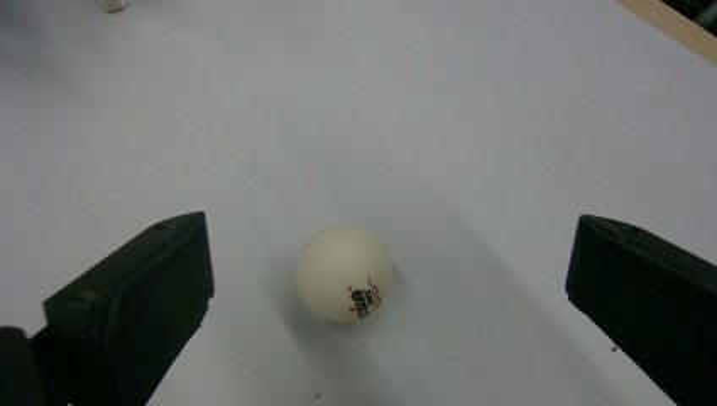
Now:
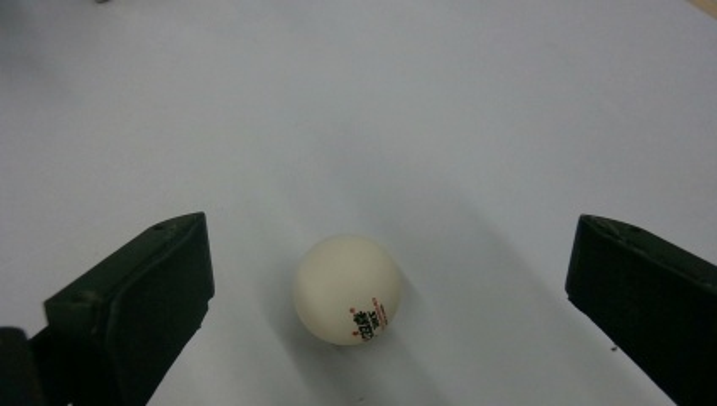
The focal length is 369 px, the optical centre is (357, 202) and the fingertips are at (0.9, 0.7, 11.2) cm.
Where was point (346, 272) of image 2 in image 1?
[344, 256]
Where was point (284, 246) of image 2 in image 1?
[285, 237]
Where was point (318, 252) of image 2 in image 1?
[318, 240]
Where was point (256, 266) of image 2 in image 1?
[258, 255]
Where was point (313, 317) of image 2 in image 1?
[314, 296]
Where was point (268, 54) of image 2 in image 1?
[267, 63]
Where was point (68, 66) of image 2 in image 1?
[80, 70]
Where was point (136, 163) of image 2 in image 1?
[142, 163]
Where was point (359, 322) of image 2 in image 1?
[355, 299]
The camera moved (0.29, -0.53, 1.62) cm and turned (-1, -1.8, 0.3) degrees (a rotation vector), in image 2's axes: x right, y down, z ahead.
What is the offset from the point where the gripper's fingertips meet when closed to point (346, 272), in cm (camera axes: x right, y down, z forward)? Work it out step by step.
In image 1: (344, 256)
Lens distortion: small
With the camera's turn undone = (344, 256) rotated by (1, 1.8, -0.3) degrees = (356, 249)
Disparity in y = 249 - 272 = -23 px
Pixels from centre = 249 - 202 = 47 px
Depth = (focal length × move down - pixels from centre × move ahead) / disparity = (369 × (-0.53) - 47 × 1.62) / (-23) = (-195.57 - 76.14) / (-23) = -271.71 / (-23) = 11.8 cm
Right of the camera = (x - centre x) × depth / focal length = (346 - 357) × 11.8 / 369 = -0.4 cm
Down from the camera = (y - centre y) × depth / focal length = (272 - 202) × 11.8 / 369 = 2.2 cm
Offset = (right, down, depth) - fingertips = (-0.4, 2.2, 11.8) - (0.9, 0.7, 11.2) = (-1.3, 1.5, 0.6) cm
If I closed now, would that point be between the fingertips? maybe
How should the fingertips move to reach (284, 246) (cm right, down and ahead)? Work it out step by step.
In image 1: (285, 237)
Lens distortion: small
With the camera's turn undone = (285, 237) rotated by (1, 1.8, -0.3) degrees = (297, 231)
Disparity in y = 231 - 246 = -15 px
Pixels from centre = 231 - 202 = 29 px
Depth = (focal length × move down - pixels from centre × move ahead) / disparity = (369 × (-0.53) - 29 × 1.62) / (-15) = (-195.57 - 46.98) / (-15) = -242.55 / (-15) = 16.2 cm
Right of the camera = (x - centre x) × depth / focal length = (284 - 357) × 16.2 / 369 = -3.2 cm
Down from the camera = (y - centre y) × depth / focal length = (246 - 202) × 16.2 / 369 = 1.9 cm
Offset = (right, down, depth) - fingertips = (-3.2, 1.9, 16.2) - (0.9, 0.7, 11.2) = (-4.1, 1.2, 5.0) cm
If I closed now, would that point be between the fingertips? no
